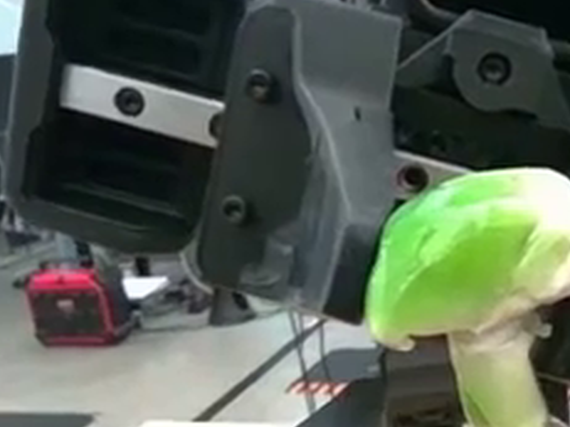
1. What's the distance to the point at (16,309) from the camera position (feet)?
about 17.9 ft
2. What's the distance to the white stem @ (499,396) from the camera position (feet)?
about 0.3 ft
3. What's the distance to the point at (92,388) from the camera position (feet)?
about 12.3 ft
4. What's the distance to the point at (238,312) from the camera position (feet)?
about 15.2 ft
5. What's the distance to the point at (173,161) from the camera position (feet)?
about 0.6 ft
